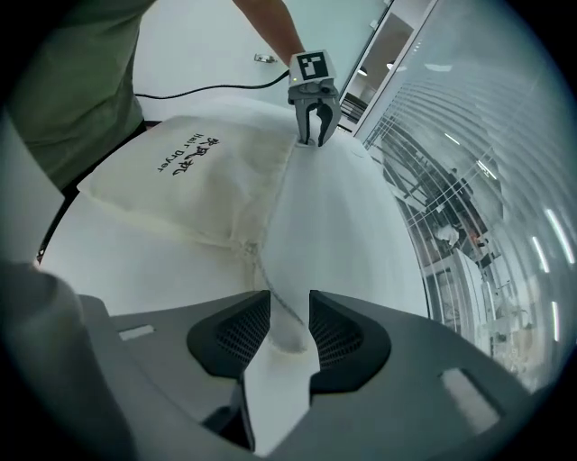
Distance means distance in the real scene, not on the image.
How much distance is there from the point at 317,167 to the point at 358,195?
0.107m

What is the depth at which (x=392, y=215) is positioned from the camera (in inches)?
11.46

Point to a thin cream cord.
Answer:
(284, 304)

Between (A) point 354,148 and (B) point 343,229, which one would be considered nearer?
(B) point 343,229

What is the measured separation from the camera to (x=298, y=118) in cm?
25.2

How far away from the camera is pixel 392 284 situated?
181 mm

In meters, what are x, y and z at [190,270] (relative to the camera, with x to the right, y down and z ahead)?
(-0.092, 0.041, 0.108)

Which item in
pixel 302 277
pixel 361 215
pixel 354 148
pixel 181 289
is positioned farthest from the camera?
pixel 354 148

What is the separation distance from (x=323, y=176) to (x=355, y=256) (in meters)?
0.163

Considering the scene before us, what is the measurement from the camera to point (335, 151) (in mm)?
345

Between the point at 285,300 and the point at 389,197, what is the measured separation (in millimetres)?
395

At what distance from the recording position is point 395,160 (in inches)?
14.48

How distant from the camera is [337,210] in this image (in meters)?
0.221

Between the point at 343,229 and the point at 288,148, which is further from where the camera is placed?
the point at 288,148

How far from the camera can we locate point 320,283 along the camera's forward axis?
0.480 feet

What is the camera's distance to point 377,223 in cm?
24.8

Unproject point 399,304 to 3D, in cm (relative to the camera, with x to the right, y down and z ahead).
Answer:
(17.9, 12.6, 16.6)

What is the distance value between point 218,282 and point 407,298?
29.0 centimetres
